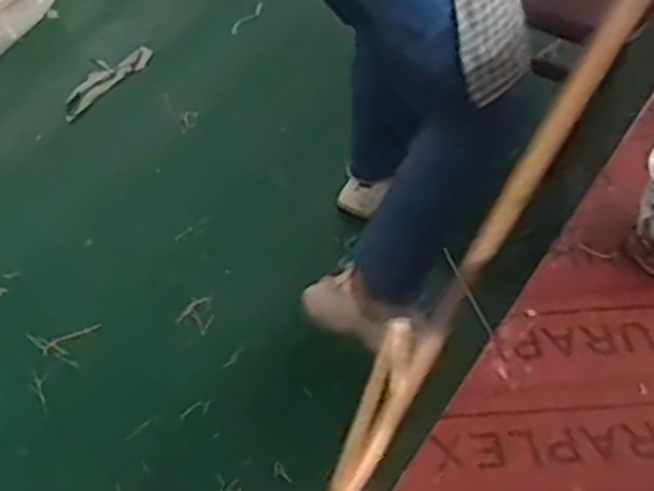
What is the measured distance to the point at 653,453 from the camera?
0.73 metres

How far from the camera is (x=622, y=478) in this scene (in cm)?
70.8

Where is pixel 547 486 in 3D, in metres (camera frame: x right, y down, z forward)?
(0.173, 0.196, 0.698)

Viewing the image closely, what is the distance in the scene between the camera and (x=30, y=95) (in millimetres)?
1978

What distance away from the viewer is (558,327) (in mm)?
802

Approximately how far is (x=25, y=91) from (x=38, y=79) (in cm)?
5.7

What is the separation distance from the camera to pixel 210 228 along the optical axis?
1.85 m

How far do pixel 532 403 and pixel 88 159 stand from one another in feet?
4.69

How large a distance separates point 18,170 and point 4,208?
106mm

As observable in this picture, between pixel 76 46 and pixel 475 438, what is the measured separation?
1.74m

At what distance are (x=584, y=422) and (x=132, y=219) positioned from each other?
132.5cm

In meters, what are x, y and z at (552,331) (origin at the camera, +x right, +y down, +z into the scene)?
(0.201, 0.080, 0.796)

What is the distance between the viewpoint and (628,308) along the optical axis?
82.3cm

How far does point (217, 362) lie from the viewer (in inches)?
58.92

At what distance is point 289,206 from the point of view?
184.6cm

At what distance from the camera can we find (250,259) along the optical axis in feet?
6.02

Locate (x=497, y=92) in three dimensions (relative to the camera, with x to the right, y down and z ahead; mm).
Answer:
(243, -229, 1279)

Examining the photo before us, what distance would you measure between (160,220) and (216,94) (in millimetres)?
368
